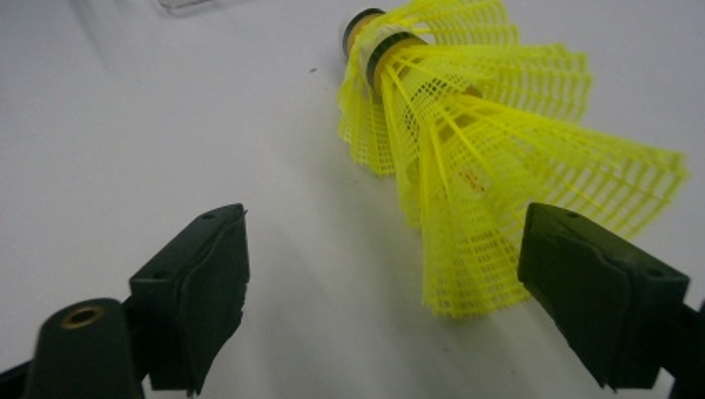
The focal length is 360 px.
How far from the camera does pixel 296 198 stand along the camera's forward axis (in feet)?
0.435

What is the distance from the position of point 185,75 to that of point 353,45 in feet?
0.277

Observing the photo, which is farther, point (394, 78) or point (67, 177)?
point (67, 177)

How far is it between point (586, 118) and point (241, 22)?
7.02 inches

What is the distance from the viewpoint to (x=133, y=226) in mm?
123

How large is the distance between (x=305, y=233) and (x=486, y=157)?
0.210 feet

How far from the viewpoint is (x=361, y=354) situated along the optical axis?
10.4cm

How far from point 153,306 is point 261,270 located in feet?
0.185

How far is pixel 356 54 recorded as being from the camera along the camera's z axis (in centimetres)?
12.3

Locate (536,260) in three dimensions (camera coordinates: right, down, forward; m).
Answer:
(0.044, 0.014, 0.086)

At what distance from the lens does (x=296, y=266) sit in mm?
118

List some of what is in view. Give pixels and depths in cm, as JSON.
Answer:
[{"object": "wide skirt", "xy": [474, 142], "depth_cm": 9.6}]

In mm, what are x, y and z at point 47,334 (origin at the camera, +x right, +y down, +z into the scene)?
(-46, 20, 55)

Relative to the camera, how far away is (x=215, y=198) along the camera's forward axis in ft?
0.430

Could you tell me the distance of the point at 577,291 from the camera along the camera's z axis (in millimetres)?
73

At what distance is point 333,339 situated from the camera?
10.6 centimetres

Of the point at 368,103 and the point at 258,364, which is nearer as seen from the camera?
the point at 258,364

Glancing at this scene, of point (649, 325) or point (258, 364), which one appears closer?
point (649, 325)
